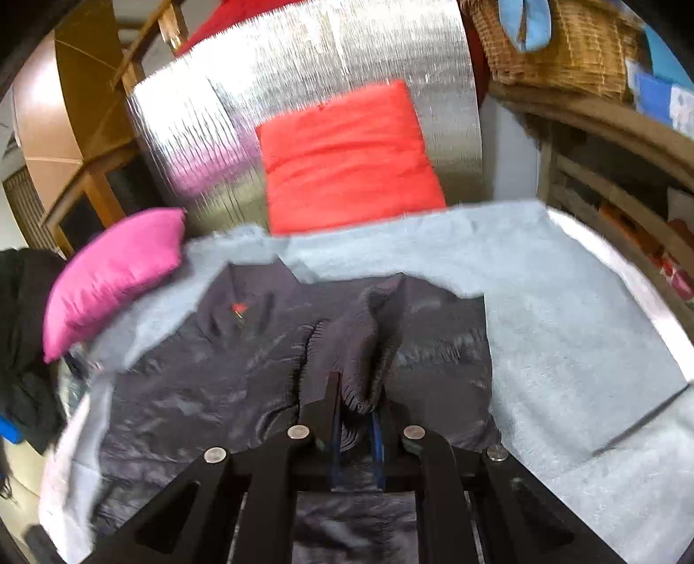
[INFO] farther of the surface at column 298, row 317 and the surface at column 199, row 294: the surface at column 199, row 294
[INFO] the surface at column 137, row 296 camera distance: 38.8 cm
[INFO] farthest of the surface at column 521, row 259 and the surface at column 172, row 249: the surface at column 172, row 249
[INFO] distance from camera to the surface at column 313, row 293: 33.8 cm
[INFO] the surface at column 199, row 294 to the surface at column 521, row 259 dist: 48.3 cm
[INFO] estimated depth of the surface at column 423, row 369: 21.4 cm
